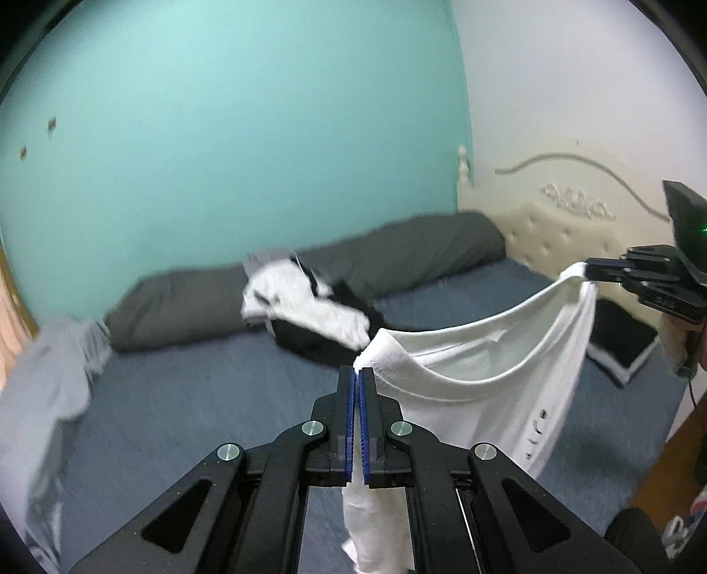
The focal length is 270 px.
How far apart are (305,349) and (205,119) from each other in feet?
3.228

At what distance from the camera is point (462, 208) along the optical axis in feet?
4.342

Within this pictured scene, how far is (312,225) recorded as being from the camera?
116.0 centimetres

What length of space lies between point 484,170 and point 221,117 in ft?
3.990

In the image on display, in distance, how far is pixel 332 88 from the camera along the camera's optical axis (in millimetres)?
903

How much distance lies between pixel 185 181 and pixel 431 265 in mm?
1063

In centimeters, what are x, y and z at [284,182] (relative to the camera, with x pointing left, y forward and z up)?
(27.9, 103.7, 49.7)

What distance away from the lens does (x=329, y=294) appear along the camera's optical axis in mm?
880

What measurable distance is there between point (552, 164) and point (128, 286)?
1854 millimetres

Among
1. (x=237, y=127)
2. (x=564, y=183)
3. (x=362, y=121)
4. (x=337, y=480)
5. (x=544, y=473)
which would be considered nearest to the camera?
(x=337, y=480)

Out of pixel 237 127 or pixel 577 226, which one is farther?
pixel 237 127

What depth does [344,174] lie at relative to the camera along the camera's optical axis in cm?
110.5

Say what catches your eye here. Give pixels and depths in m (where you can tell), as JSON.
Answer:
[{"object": "teal wall", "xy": [221, 133], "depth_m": 0.849}, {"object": "bed", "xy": [199, 398], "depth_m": 0.633}, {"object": "white T-shirt", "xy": [486, 375]}]

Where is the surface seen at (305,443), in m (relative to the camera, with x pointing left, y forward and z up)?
(0.013, 0.068, -0.039)

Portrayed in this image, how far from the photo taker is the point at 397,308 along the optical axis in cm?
96.0

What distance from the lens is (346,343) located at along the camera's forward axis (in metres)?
0.778

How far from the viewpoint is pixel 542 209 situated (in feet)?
2.835

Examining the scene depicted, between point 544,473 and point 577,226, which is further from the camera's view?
point 577,226
